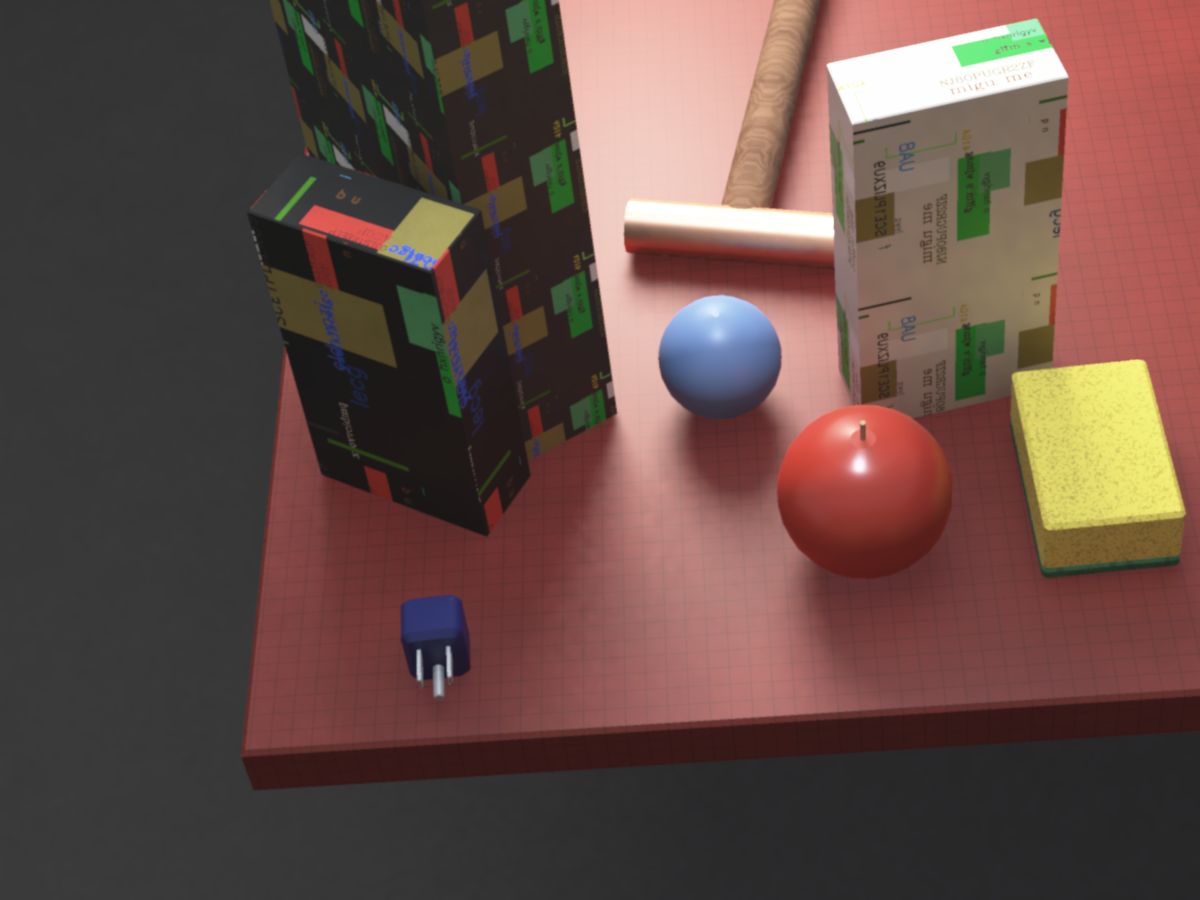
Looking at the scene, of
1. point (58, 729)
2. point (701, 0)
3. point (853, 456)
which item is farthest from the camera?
point (58, 729)

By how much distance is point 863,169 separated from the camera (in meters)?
1.010

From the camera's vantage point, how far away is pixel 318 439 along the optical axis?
112.3cm

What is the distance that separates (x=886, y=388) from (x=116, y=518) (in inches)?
53.84

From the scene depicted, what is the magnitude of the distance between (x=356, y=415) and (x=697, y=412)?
156 mm

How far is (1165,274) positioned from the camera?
3.860 feet

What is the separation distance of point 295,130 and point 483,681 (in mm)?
1715

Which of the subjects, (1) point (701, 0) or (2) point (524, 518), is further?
(1) point (701, 0)

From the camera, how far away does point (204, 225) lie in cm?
260.2

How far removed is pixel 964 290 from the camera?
1.076 metres

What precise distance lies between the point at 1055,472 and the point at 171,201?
172.9 centimetres

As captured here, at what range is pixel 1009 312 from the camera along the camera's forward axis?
3.585 feet

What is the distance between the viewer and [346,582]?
1102 millimetres

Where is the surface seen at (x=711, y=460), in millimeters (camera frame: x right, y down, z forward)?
(51, 5, 1128)

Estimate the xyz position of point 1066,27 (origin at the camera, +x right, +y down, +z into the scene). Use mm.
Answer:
(247, -224, 1302)

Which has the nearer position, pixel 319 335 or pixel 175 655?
pixel 319 335

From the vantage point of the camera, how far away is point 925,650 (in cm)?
104.6
